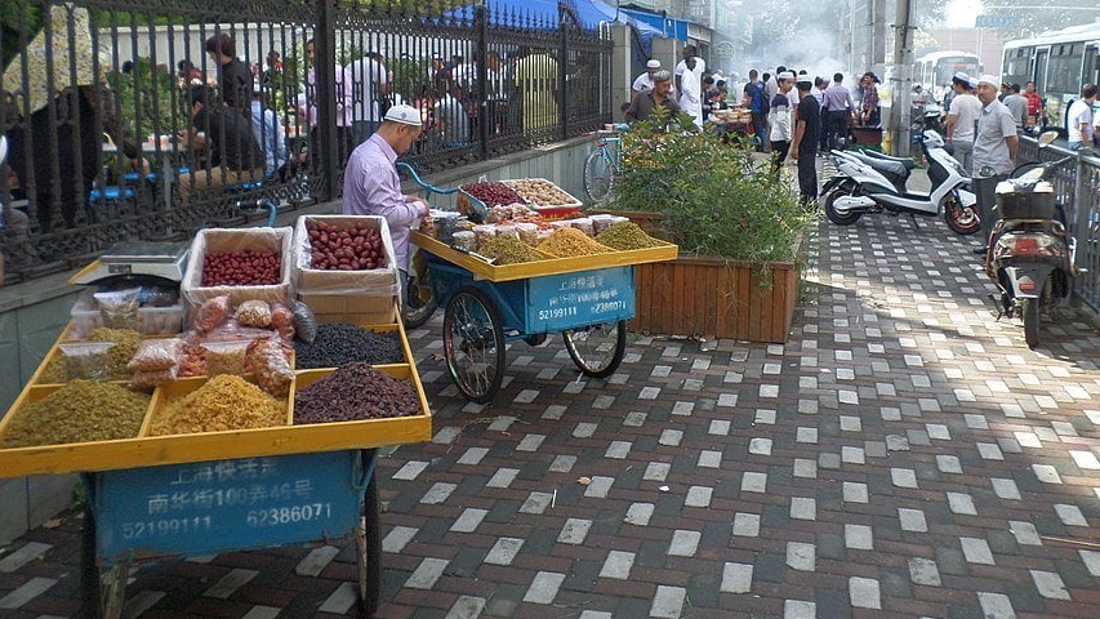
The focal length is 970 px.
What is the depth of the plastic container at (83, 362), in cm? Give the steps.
Endpoints: (59, 348), (113, 348)
Physical span ~ 19.2 cm
Apparent span = 113 - 59 = 54 px
Depth = focal length * physical span / apparent span = 970 * 19.2 / 54 = 344.9 cm
